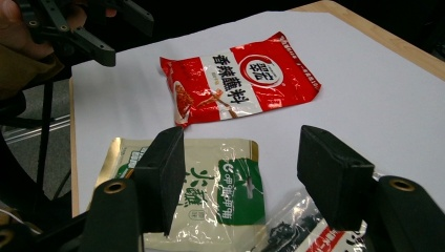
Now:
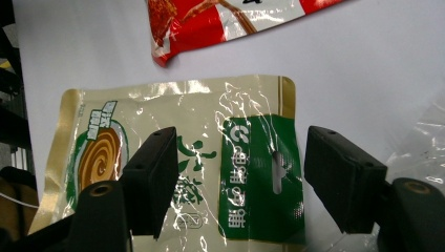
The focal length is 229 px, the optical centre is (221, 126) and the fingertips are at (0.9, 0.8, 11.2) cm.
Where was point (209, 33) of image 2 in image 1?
[211, 114]
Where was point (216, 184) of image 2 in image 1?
[215, 194]
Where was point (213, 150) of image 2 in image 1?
[213, 175]
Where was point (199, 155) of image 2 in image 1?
[205, 178]
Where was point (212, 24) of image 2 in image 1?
[213, 110]
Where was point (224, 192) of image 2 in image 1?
[219, 198]
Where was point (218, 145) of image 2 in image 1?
[216, 173]
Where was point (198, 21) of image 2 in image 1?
[206, 108]
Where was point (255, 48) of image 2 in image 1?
[236, 126]
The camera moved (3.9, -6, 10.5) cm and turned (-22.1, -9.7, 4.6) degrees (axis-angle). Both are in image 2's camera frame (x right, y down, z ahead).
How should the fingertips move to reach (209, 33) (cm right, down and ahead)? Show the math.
Same point in image 1: (211, 114)
Lens distortion: small
Without the rotation = (211, 114) rotated by (22.1, 9.7, -4.6) degrees = (246, 17)
Parallax in x = 246 − 209 = 37 px
Pixels from centre = 246 − 221 = 25 px
Depth = (focal length × move right − pixels from centre × move ahead) ÷ parallax = (229 × 3.9 − 25 × 10.5) ÷ 37 = (893.1 − 262.5) ÷ 37 = 630.6 ÷ 37 = 17.0 cm
Right of the camera ≈ -0.9 cm
Down from the camera ≈ -7.1 cm
From the fingertips = (right, down, depth) − fingertips = (-0.9, -7.1, 17.0) − (0.9, 0.8, 11.2) = (-1.8, -7.9, 5.8) cm
Between the fingers? no
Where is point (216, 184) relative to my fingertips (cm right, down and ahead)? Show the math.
Same point in image 1: (215, 194)
Lens distortion: small
Without the rotation = (215, 194) rotated by (22.1, 9.7, -4.6) degrees = (256, 103)
Parallax in y = 103 − 184 = -81 px
Pixels from centre = 103 − 126 = -23 px
Depth = (focal length × move down − pixels from centre × move ahead) ÷ parallax = (229 × (-6) − (-23) × 10.5) ÷ (-81) = (-1374 − (-241.5)) ÷ (-81) = -1132.5 ÷ (-81) = 14.0 cm
Right of the camera = (x − centre x) × depth ÷ focal length = (216 − 221) × 14.0 ÷ 229 = -0.3 cm
Down from the camera = (y − centre y) × depth ÷ focal length = (184 − 126) × 14.0 ÷ 229 = 3.5 cm
From the fingertips = (right, down, depth) − fingertips = (-0.3, 3.5, 14.0) − (0.9, 0.8, 11.2) = (-1.2, 2.7, 2.8) cm
Between the fingers? no
